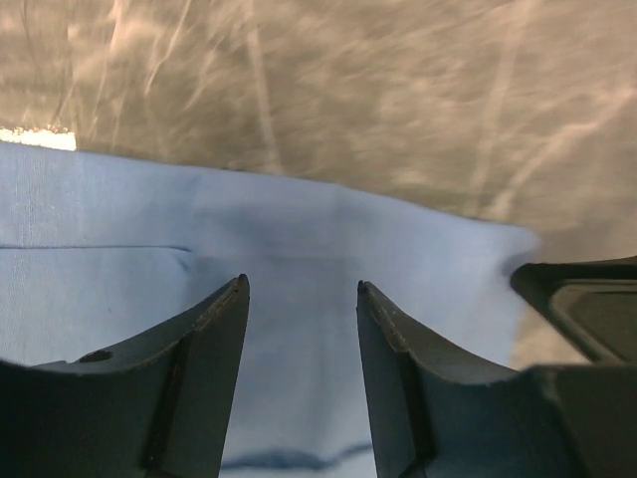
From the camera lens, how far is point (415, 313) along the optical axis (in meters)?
0.227

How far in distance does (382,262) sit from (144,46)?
0.482ft

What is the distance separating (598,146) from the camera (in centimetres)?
27.8

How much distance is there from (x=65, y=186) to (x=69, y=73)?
4.0 cm

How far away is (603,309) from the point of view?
6.12 inches

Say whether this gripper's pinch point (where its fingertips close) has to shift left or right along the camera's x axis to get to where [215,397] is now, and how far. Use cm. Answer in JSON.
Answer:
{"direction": "left", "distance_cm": 2.2}

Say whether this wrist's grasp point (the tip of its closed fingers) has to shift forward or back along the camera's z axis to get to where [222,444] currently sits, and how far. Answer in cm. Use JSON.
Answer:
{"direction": "back", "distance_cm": 3.4}

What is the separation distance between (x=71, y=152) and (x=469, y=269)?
0.704ft

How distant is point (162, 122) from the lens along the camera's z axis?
0.503ft

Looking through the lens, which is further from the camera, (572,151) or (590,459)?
(572,151)

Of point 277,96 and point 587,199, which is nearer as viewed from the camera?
point 277,96

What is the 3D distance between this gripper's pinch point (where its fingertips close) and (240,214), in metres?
0.047

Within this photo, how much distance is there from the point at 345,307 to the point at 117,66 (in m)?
0.148

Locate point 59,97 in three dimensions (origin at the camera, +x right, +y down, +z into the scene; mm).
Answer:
(-92, -52, 137)

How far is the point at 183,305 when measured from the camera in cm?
16.8

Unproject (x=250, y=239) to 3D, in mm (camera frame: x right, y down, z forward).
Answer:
(-30, -1, 177)

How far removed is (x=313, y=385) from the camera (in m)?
0.207

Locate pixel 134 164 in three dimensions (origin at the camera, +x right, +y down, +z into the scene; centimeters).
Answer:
(-7.1, -3.0, 15.2)

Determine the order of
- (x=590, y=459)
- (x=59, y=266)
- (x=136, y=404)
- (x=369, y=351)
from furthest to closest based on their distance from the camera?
(x=59, y=266) > (x=369, y=351) > (x=136, y=404) > (x=590, y=459)

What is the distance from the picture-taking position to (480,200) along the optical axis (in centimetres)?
23.7

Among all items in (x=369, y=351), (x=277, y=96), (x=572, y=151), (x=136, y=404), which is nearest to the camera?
(x=136, y=404)

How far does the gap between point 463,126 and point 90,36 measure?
0.184 metres

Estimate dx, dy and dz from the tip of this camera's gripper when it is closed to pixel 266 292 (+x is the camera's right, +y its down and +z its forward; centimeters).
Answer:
(-1.8, 0.6, 3.6)

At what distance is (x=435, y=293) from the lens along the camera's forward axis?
23.1cm

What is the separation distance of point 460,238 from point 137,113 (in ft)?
0.599

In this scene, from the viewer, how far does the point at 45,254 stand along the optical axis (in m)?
0.145
